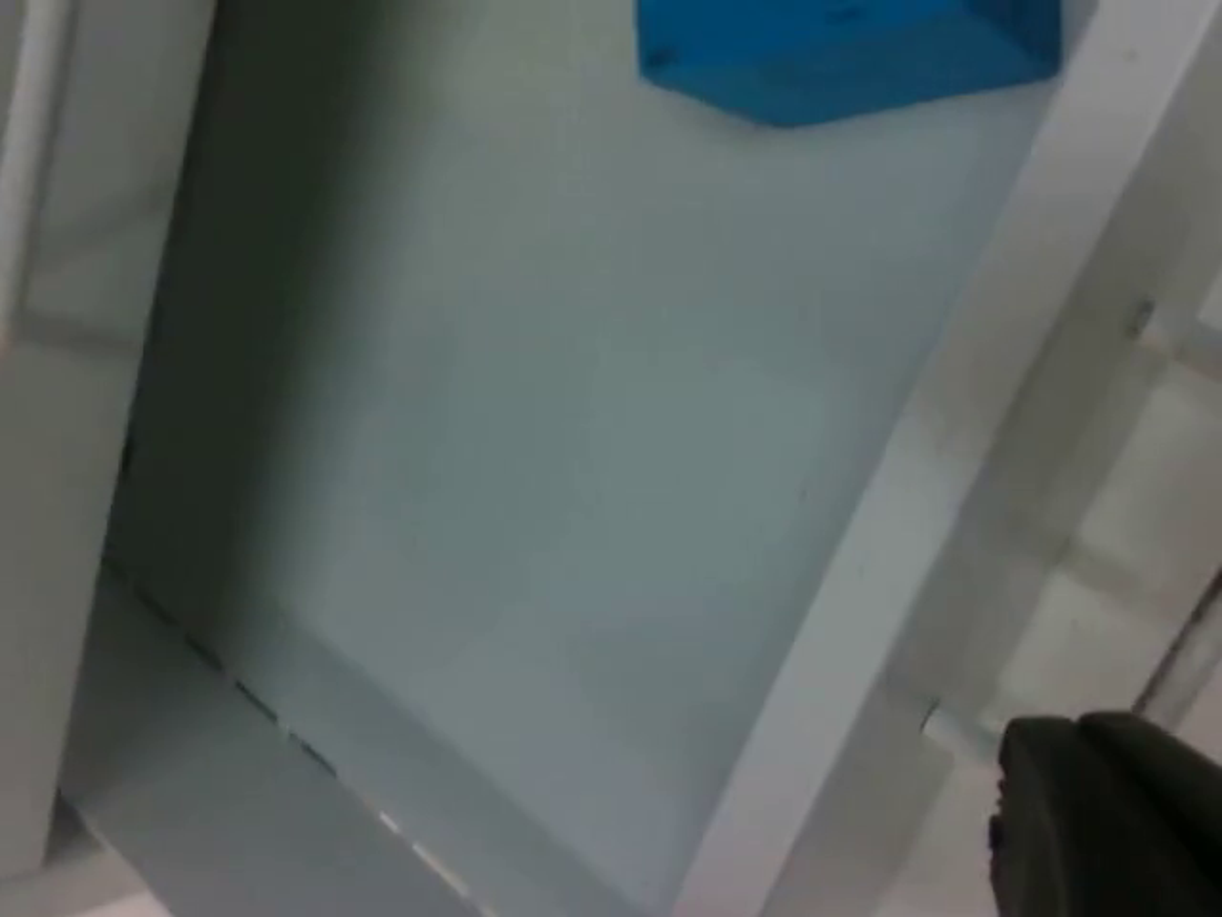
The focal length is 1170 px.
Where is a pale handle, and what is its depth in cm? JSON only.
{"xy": [1192, 650], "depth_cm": 18.4}
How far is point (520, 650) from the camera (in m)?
0.285
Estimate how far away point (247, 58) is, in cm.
32.1
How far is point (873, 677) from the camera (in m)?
0.160
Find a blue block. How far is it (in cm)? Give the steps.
Pixel: (841, 41)
Opposite edges: (638, 63), (1058, 63)
Size in the image = 1058 - 638 = 420 px
True size ~ 6.7 cm
Depth = focal length * true size / size in the image = 1170 * 6.7 / 420 = 18.7 cm
